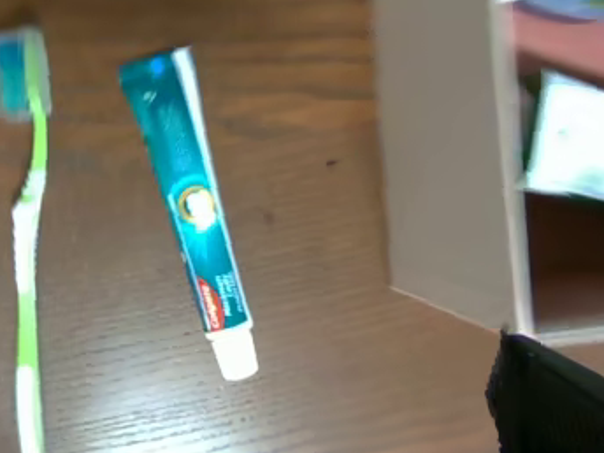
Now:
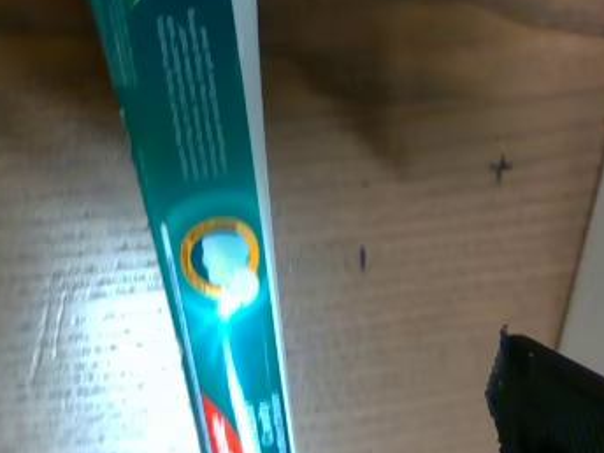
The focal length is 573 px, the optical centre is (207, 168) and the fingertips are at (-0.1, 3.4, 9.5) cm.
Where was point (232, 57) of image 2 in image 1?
[189, 121]
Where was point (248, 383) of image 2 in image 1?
[216, 266]
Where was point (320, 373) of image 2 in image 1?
[259, 283]
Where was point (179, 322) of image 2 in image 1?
[181, 239]
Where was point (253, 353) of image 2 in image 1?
[217, 250]
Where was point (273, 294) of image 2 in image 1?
[221, 220]
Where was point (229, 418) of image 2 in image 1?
[210, 286]
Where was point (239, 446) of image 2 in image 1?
[217, 300]
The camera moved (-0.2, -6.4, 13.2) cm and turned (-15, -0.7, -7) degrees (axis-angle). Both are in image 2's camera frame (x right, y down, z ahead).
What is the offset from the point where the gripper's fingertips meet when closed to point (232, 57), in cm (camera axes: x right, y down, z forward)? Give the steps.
In image 1: (189, 121)
Lens distortion: small
With the camera's turn undone = (189, 121) rotated by (15, 0.7, 7) degrees = (211, -38)
Parallax in y = -38 - 57 = -95 px
Pixels from centre = -38 - 168 = -206 px
Depth = (focal length * move down - pixels from centre * move ahead) / parallax = (573 * (-6.4) - (-206) * 13.2) / (-95) = (-3667.2 - (-2719.2)) / (-95) = -948 / (-95) = 10.0 cm
Right of the camera = (x - centre x) * depth / focal length = (232 - 207) * 10.0 / 573 = 0.4 cm
Down from the camera = (y - centre y) * depth / focal length = (57 - 168) * 10.0 / 573 = -1.9 cm
From the fingertips = (right, down, depth) - fingertips = (0.4, -1.9, 10.0) - (-0.1, 3.4, 9.5) = (0.5, -5.3, 0.5) cm
Between the fingers? no
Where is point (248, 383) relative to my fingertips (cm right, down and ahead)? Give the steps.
In image 1: (216, 266)
Lens distortion: small
With the camera's turn undone = (216, 266) rotated by (15, 0.7, 7) degrees = (220, 116)
Parallax in y = 116 - 383 = -267 px
Pixels from centre = 116 - 168 = -52 px
Depth = (focal length * move down - pixels from centre * move ahead) / parallax = (573 * (-6.4) - (-52) * 13.2) / (-267) = (-3667.2 - (-686.4)) / (-267) = -2980.8 / (-267) = 11.2 cm
Right of the camera = (x - centre x) * depth / focal length = (248 - 207) * 11.2 / 573 = 0.8 cm
Down from the camera = (y - centre y) * depth / focal length = (383 - 168) * 11.2 / 573 = 4.2 cm
From the fingertips = (right, down, depth) - fingertips = (0.8, 4.2, 11.2) - (-0.1, 3.4, 9.5) = (0.9, 0.8, 1.7) cm
Between the fingers? maybe
